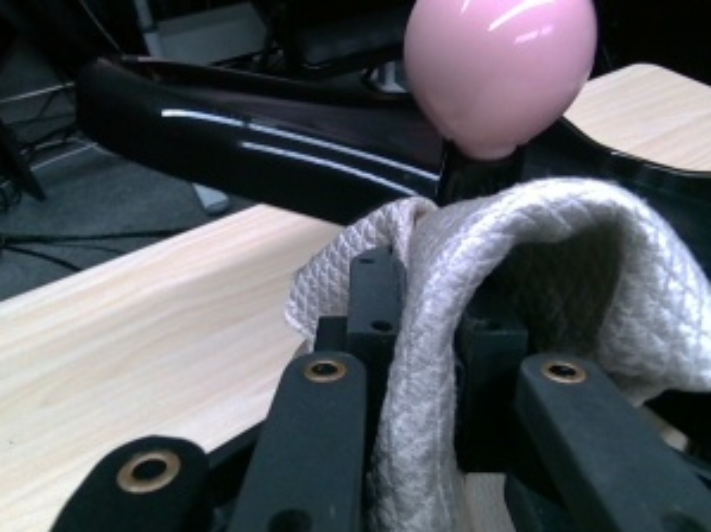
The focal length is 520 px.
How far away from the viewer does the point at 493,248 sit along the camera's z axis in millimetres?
77

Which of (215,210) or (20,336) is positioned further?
(215,210)

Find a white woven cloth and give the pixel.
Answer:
(529, 255)

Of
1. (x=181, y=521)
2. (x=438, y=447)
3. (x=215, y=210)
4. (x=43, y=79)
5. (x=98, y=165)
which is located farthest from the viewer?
(x=43, y=79)

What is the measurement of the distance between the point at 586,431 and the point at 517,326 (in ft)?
0.07

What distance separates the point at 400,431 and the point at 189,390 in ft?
0.95

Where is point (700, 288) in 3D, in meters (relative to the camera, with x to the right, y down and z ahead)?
(0.058, 0.004, 0.084)

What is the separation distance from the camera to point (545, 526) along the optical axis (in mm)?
68

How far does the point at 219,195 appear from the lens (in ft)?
4.81

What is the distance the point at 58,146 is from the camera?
5.739ft

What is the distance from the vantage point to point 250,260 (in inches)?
16.43

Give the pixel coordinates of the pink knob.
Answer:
(502, 58)

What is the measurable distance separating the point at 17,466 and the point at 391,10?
128.7 cm

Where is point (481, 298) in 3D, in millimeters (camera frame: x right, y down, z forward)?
(21, 5, 86)

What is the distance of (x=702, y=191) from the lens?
272 millimetres

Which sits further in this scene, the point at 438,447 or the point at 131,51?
the point at 131,51

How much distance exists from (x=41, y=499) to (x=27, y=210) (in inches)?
58.34

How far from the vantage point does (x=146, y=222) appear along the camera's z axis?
1.45 m

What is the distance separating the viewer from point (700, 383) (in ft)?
0.29
